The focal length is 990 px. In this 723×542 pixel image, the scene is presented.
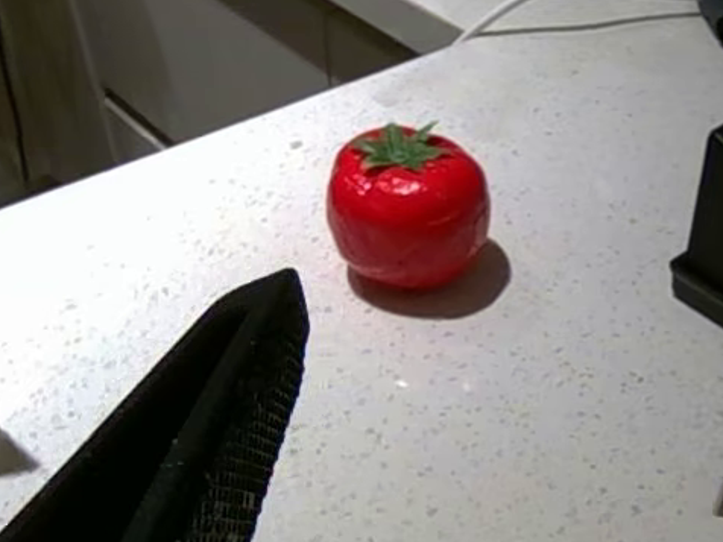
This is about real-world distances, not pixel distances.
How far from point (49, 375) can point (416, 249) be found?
0.548 feet

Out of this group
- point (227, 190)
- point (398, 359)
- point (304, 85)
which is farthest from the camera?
point (304, 85)

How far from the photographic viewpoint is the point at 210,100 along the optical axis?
1219mm

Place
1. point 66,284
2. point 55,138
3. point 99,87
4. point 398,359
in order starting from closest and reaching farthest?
point 398,359 < point 66,284 < point 99,87 < point 55,138

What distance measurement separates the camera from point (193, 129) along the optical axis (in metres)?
1.28

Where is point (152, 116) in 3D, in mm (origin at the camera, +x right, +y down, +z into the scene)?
(-254, -197, 1377)

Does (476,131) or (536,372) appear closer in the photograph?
(536,372)

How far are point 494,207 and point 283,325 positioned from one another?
0.43 metres

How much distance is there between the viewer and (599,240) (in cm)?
51.4

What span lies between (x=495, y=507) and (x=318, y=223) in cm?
20.6

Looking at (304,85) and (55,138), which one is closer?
(304,85)

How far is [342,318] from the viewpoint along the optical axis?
48.1 centimetres

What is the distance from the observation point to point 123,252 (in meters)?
0.53

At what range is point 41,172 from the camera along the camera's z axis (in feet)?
6.29

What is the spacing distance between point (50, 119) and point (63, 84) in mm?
138

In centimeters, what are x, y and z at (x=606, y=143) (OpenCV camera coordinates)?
(14.7, -7.9, 58.6)

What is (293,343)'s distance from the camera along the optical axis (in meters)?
0.13

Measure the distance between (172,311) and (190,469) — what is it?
40.3cm

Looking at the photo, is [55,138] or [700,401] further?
[55,138]

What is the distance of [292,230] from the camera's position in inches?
21.11

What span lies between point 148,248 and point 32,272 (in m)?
0.05

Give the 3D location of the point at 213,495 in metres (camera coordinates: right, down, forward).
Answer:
(-0.014, 0.022, 0.100)

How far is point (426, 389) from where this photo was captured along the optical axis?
44.1cm
